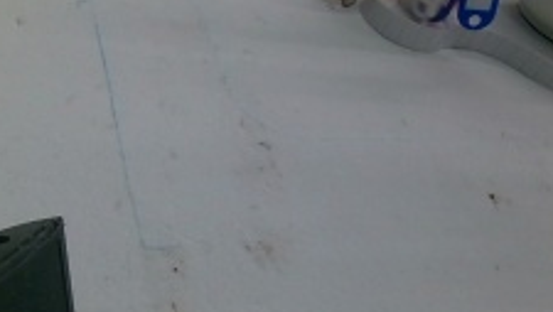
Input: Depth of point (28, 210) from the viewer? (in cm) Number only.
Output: 17.6
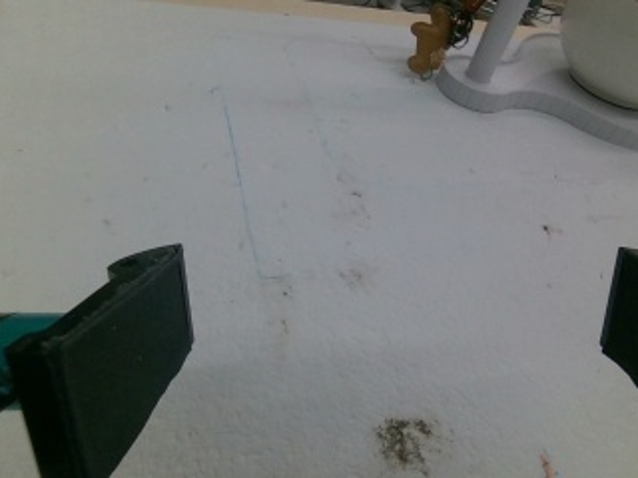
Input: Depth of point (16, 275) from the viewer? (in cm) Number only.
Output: 17.7
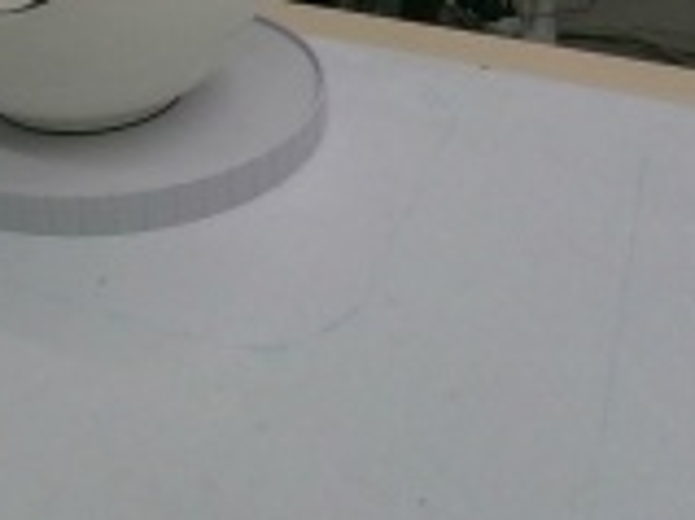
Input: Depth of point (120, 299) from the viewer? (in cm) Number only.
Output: 27.5
